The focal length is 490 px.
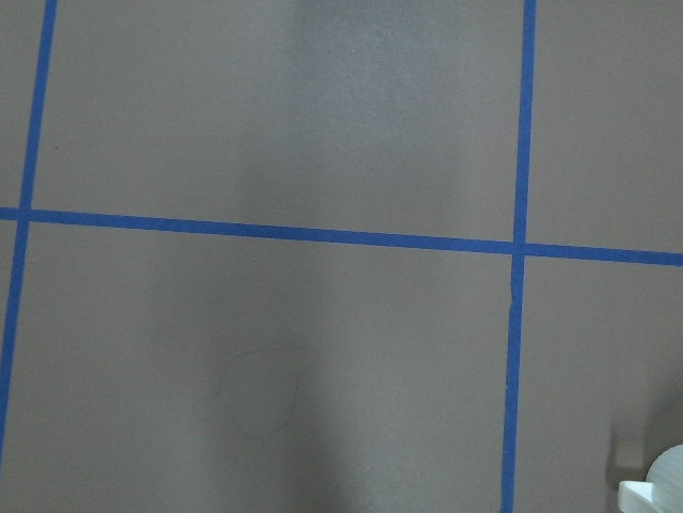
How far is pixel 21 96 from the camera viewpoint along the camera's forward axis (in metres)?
0.408

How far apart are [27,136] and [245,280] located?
0.218m

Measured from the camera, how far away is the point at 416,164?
39.9cm

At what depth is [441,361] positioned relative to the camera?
1.272ft

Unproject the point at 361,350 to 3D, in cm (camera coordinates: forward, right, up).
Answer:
(38.9, 1.5, -7.5)

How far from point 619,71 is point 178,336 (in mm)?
416

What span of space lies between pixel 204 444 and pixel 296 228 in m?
0.184

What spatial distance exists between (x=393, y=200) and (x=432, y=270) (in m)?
0.065

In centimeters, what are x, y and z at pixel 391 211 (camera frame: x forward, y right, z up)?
(39.6, 3.9, 3.5)

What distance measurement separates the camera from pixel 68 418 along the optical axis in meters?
0.389

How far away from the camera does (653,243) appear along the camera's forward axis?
392 millimetres

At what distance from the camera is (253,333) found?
1.284 feet

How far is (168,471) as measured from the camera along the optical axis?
38.5cm

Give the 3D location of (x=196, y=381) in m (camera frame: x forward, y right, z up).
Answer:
(0.389, -0.115, -0.099)

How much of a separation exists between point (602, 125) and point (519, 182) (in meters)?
0.082

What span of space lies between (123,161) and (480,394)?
0.342 metres

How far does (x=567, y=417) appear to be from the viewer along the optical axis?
1.257 feet

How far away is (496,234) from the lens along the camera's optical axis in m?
0.394
